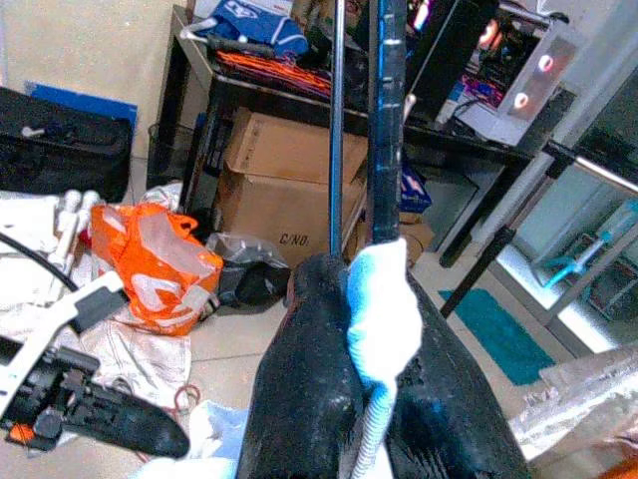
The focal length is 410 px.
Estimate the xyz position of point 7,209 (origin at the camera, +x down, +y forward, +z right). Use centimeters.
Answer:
(-8.4, 124.1, -96.9)

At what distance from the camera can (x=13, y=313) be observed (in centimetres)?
101.5

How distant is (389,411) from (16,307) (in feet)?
4.148

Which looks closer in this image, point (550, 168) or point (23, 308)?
point (550, 168)

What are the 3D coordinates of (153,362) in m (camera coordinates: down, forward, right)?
(0.327, 1.028, -0.427)

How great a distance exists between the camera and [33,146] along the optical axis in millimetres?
1281

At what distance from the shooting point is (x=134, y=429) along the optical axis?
0.890 ft

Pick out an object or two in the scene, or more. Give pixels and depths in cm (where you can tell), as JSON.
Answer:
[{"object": "dark rod", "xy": [388, 111]}, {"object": "pale cloth", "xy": [380, 300], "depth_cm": 6.1}]

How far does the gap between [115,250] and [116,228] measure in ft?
0.199

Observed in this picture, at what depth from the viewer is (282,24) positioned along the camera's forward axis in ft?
4.289

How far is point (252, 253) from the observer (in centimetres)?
134.1

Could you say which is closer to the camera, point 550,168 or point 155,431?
point 155,431

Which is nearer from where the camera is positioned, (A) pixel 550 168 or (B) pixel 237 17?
(A) pixel 550 168

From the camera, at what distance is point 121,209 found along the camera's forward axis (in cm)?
108.4

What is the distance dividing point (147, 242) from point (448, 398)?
3.570 feet

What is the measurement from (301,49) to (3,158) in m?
1.022

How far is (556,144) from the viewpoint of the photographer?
0.684 meters

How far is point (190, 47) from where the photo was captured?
47.24 inches
